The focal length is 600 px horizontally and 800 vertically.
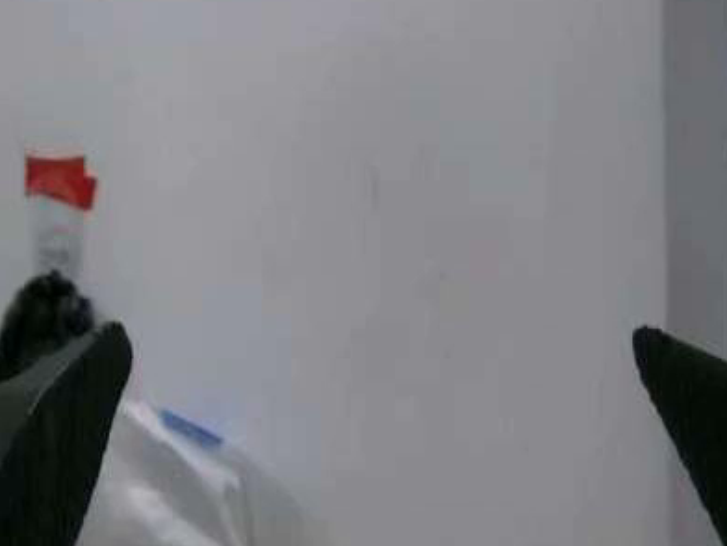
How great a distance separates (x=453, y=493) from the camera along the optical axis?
0.482 metres

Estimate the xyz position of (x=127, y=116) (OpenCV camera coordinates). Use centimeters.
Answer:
(-19.3, -9.6, 48.6)

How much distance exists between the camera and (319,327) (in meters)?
0.484

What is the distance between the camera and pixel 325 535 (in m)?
0.466

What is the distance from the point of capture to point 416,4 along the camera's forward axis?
523 millimetres

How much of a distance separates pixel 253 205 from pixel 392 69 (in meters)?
0.143

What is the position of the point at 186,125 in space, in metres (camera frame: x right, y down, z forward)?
(-0.145, -0.090, 0.490)

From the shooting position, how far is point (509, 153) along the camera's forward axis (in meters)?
0.518

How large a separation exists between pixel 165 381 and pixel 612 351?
0.364 metres

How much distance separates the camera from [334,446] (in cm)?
47.5

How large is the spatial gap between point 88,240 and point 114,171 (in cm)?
4.7

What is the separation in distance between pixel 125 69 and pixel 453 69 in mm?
271

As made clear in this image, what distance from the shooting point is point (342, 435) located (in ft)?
1.563

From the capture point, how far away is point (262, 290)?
18.98 inches

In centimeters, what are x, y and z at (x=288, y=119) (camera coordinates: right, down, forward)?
(-6.2, -9.3, 50.0)

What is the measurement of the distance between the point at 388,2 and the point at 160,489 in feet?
1.132

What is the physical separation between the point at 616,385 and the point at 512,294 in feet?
0.335

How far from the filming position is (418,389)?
1.600 ft
